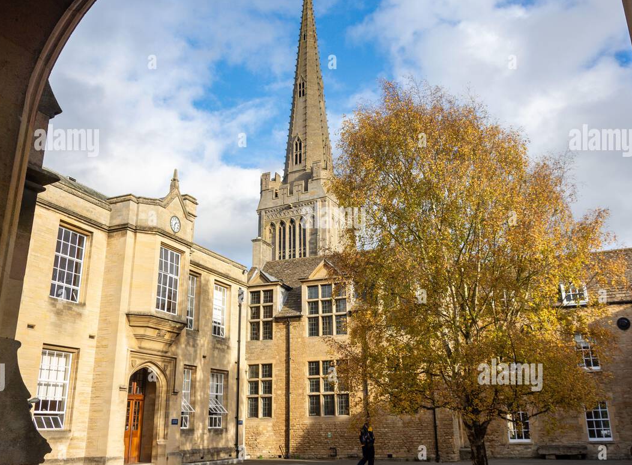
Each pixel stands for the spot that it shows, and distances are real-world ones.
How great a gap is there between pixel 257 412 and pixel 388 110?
19722 mm

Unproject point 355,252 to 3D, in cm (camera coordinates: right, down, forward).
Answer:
(120, 60, 1544)

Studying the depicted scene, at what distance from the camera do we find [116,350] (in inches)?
733

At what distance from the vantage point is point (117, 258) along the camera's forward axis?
1996 centimetres

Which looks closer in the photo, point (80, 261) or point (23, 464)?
point (23, 464)

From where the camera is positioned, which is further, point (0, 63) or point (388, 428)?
point (388, 428)

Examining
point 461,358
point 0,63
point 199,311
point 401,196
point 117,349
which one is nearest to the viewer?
point 0,63

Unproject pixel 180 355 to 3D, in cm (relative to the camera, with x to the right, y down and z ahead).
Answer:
(-591, 542, 2229)

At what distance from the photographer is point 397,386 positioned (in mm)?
13444

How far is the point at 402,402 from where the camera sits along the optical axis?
13412 mm

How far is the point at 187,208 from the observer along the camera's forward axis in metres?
23.3

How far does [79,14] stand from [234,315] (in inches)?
981

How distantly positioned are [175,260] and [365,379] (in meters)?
11.4

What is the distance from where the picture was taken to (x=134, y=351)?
19532 millimetres

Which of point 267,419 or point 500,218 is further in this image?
point 267,419

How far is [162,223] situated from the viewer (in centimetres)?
2133

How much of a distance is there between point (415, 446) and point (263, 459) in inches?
315

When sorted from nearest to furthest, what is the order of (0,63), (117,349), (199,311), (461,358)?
(0,63) < (461,358) < (117,349) < (199,311)

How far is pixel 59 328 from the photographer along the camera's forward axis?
17536mm

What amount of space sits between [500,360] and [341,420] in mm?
16097

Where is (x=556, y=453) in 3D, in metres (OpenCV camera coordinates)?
(11.67, 10.75, 23.94)

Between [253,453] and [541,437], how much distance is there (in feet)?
49.9

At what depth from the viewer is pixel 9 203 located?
3.44 meters
